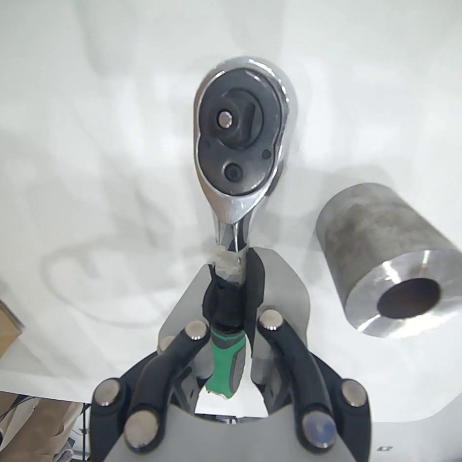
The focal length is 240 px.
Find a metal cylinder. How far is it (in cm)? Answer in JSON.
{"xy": [400, 277], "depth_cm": 6.6}
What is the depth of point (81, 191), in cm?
11.4
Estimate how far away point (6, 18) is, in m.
0.074
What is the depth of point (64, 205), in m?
0.120
